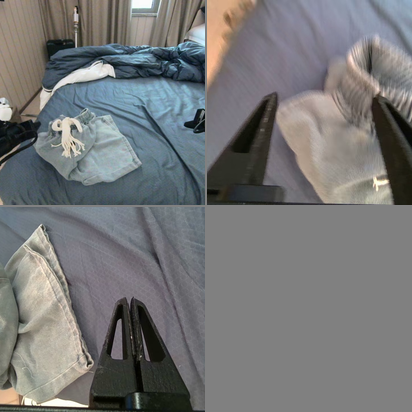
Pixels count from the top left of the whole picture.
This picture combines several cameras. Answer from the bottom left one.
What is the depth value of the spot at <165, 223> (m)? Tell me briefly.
Depth: 0.25 m.

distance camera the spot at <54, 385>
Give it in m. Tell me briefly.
0.36 m.

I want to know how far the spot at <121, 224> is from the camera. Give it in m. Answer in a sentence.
That's 0.29 m.

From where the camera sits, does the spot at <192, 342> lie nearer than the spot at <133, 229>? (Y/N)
Y

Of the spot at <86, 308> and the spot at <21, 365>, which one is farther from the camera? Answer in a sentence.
The spot at <21, 365> is deeper.

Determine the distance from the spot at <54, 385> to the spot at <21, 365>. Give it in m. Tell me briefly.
~0.09 m

